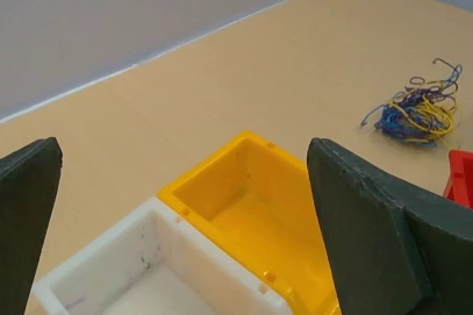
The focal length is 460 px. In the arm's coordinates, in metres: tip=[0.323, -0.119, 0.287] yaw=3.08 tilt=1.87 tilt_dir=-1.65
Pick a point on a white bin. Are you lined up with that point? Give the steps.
White bin: pixel (152, 296)
Where the gripper would land, going straight down: below the image
Error right in the image ≈ -0.054 m
Error up in the image ≈ 0.117 m
Image right, in the arm's axes = (cos(yaw), sin(yaw)) = (cos(3.08), sin(3.08)) = (-0.998, 0.062)
Image up, in the arm's axes = (-sin(yaw), cos(yaw)) = (-0.062, -0.998)
Move = error right × image right + error up × image up = -0.054 × (-0.998, 0.062) + 0.117 × (-0.062, -0.998) = (0.047, -0.120) m
Goal = tip + move = (0.323, -0.119) + (0.047, -0.120) = (0.370, -0.239) m
Length of the move = √(0.047² + (-0.120)²) = 0.129 m
Lined up (within 0.02 m)? 0.129 ≥ 0.02, so no
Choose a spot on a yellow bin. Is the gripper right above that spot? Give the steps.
Yellow bin: pixel (245, 198)
Where the gripper would land, going straight down: below the image
Error right in the image ≈ 0.035 m
Error up in the image ≈ 0.225 m
Image right, in the arm's axes = (cos(yaw), sin(yaw)) = (cos(3.08), sin(3.08)) = (-0.998, 0.062)
Image up, in the arm's axes = (-sin(yaw), cos(yaw)) = (-0.062, -0.998)
Move = error right × image right + error up × image up = 0.035 × (-0.998, 0.062) + 0.225 × (-0.062, -0.998) = (-0.049, -0.222) m
Goal = tip + move = (0.323, -0.119) + (-0.049, -0.222) = (0.274, -0.341) m
Length of the move = √((-0.049)² + (-0.222)²) = 0.227 m
Lined up (within 0.02 m)? 0.227 ≥ 0.02, so no
